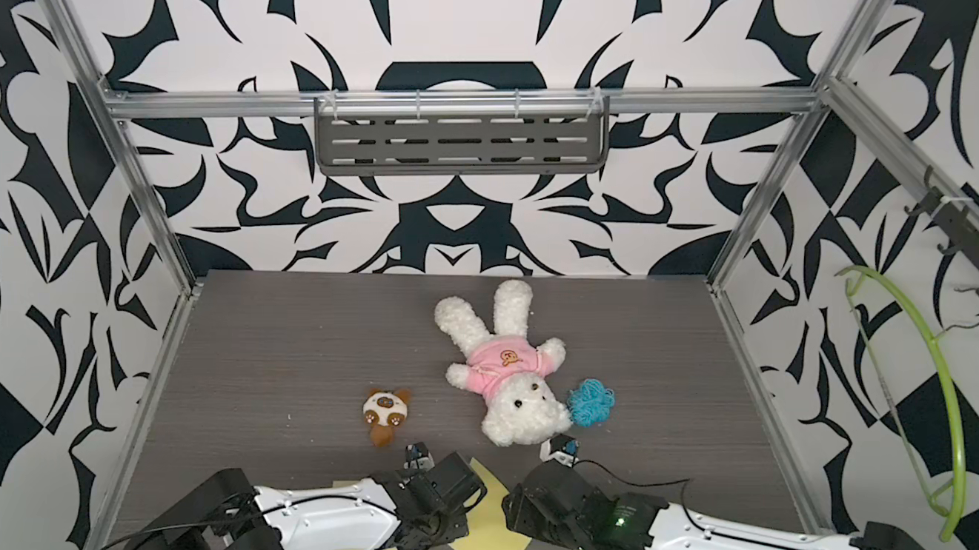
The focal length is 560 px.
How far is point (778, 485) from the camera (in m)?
0.945
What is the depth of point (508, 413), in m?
0.925
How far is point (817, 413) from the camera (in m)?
0.969
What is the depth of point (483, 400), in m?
0.990
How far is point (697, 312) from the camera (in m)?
1.194
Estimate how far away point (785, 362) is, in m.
1.042
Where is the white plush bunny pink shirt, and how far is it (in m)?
(513, 376), 0.952 m
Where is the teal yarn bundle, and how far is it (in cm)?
(590, 403), 99.8 cm
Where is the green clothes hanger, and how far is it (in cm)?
(852, 305), 86.7 cm
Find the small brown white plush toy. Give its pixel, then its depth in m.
(383, 410), 0.983 m
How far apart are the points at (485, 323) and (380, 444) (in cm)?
29.5
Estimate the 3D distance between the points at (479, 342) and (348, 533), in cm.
53.3
